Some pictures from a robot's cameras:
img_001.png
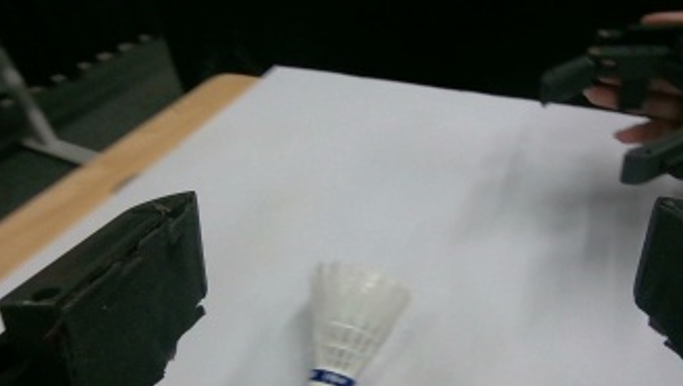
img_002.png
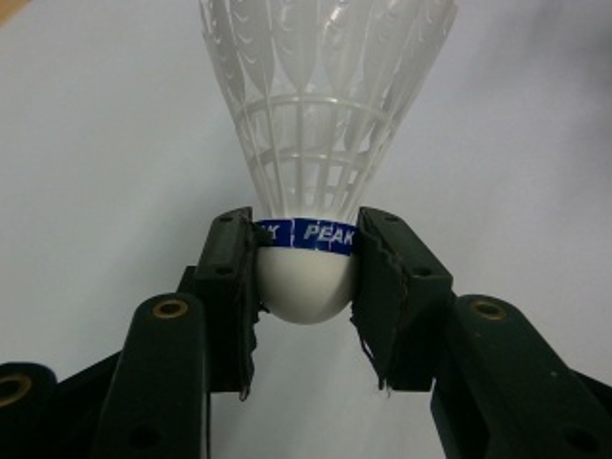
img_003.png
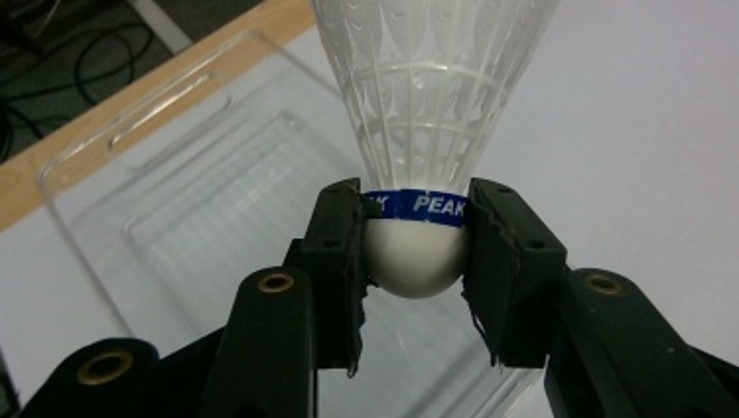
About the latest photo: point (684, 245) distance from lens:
253 mm.
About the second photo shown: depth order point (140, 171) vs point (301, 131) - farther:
Point (140, 171).
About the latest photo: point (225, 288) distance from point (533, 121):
243 mm.
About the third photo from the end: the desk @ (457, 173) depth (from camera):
404 mm.
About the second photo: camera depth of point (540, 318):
155 mm.
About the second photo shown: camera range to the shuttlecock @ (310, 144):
84 mm.
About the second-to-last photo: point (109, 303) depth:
155 mm.
